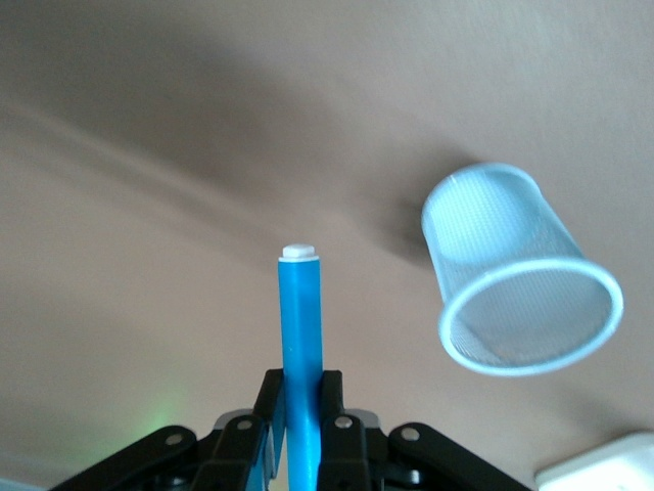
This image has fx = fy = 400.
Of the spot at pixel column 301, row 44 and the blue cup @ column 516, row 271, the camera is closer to the blue cup @ column 516, row 271.
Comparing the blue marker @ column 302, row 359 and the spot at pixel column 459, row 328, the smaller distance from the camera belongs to the blue marker @ column 302, row 359.
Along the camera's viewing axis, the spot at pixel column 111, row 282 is 336 mm out.
